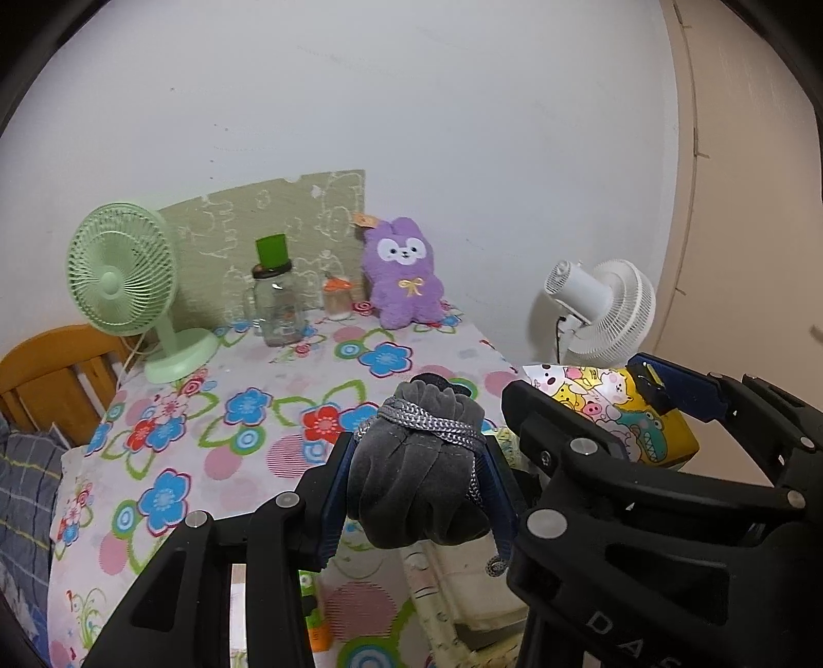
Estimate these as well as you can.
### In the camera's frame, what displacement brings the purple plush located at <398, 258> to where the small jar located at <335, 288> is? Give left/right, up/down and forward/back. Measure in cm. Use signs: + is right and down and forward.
-11.2, 5.4, -0.5

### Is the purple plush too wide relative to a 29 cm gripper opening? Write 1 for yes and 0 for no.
0

